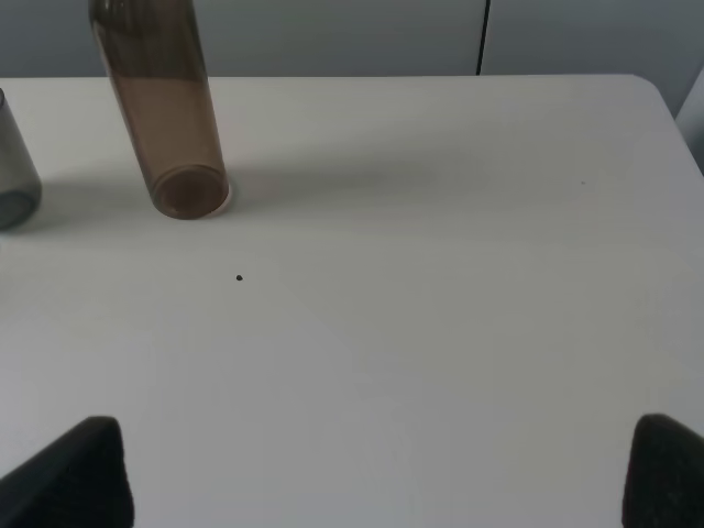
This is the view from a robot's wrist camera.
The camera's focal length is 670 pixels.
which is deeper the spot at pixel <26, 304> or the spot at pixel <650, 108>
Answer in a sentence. I'd go with the spot at pixel <650, 108>.
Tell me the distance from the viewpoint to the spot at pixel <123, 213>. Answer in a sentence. I'd say 21.1 inches.
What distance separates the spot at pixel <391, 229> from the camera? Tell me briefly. Around 20.7 inches.
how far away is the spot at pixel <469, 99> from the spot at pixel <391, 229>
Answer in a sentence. My estimate is 7.7 inches.
